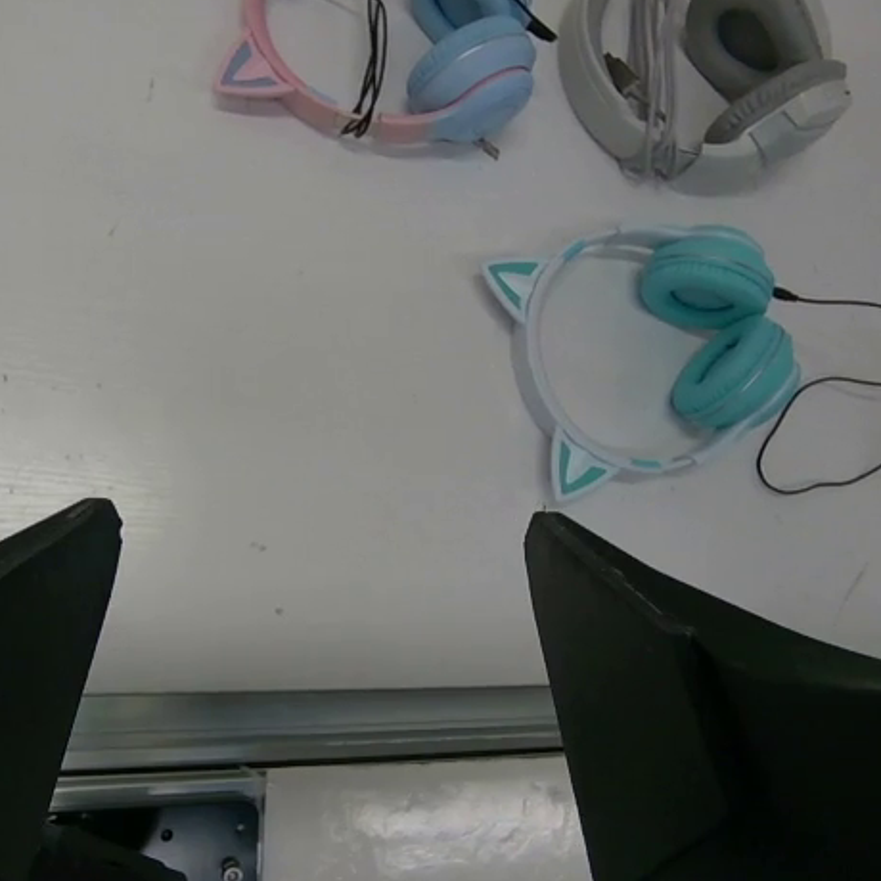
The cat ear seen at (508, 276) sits 15.9 inches from the gripper's fingertips.
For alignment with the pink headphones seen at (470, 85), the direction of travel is right.
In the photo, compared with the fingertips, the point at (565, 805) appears lower.
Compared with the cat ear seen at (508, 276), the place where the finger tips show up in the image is lower.
